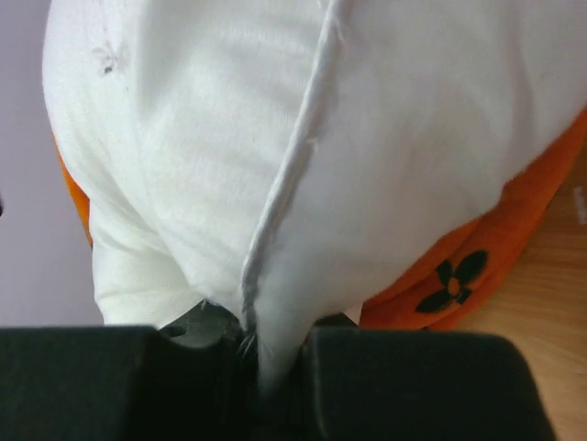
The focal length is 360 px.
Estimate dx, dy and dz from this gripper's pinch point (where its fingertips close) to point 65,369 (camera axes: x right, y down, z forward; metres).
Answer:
(-0.013, -0.006, -0.118)

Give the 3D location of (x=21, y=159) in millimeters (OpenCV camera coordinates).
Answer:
(-535, -116, 700)

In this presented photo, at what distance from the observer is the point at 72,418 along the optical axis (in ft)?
0.093

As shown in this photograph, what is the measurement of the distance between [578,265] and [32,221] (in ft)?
2.821

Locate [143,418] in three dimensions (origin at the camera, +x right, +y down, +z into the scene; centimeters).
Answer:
(-1.3, 1.7, 3.0)

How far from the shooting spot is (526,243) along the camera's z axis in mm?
260

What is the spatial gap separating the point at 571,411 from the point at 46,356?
0.970 feet

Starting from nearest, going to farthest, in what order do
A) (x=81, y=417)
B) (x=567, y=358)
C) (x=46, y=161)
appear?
1. (x=81, y=417)
2. (x=567, y=358)
3. (x=46, y=161)

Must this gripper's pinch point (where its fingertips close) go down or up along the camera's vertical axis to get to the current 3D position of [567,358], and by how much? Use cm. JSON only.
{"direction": "down", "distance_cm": 7.1}

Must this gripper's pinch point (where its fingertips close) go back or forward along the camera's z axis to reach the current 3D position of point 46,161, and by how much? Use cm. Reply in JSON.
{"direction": "forward", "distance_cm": 57.3}

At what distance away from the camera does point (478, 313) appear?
280 millimetres

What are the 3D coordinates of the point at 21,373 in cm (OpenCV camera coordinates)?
(-2.3, 1.3, 3.1)

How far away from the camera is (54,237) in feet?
2.411

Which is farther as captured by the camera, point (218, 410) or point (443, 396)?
point (218, 410)

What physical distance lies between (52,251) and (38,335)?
84.6 centimetres

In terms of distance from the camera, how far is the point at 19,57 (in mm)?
692

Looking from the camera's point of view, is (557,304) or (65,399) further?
(557,304)

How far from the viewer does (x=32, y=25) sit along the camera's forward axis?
0.700 metres

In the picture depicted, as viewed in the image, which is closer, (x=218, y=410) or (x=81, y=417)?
(x=81, y=417)

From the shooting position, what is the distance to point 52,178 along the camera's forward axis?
2.392ft

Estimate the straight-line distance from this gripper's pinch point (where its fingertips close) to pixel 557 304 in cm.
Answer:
21.0

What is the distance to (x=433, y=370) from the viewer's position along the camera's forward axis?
3.1 centimetres

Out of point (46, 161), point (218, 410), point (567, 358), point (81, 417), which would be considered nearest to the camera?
point (81, 417)

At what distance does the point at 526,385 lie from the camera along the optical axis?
0.031 meters

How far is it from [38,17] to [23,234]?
43.3 centimetres

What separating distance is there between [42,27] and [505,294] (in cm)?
90.9
